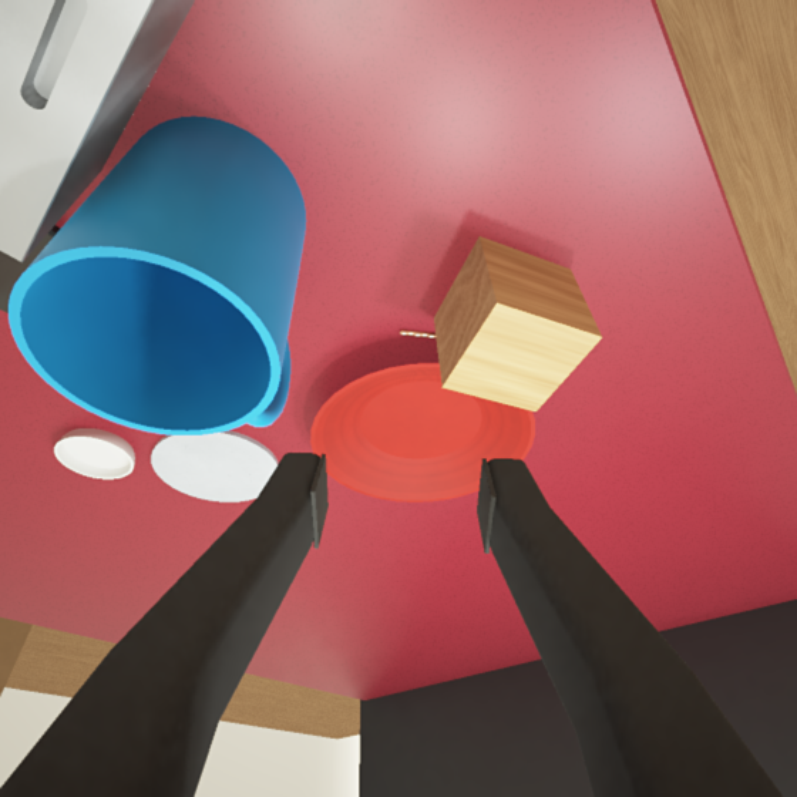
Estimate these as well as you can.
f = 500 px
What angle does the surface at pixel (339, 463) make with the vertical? 56 degrees
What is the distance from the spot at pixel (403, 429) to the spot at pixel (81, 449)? 248 millimeters
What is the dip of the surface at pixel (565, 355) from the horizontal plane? 0 degrees
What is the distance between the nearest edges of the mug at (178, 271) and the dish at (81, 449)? 169 millimeters
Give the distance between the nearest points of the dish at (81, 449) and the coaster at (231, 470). 12 millimeters
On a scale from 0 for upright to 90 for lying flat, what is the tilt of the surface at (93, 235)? 0 degrees
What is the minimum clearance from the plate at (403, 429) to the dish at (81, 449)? 144 millimeters
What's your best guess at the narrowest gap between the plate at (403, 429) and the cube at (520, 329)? 11 millimeters
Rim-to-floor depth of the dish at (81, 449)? 8 millimeters
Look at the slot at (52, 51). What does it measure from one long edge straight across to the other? 7 millimeters
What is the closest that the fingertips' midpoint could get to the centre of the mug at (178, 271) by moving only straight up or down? 87 millimeters
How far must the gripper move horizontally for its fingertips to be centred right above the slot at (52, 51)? 116 millimeters
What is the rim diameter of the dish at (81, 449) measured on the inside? 51 millimeters
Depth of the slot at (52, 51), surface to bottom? 8 millimeters
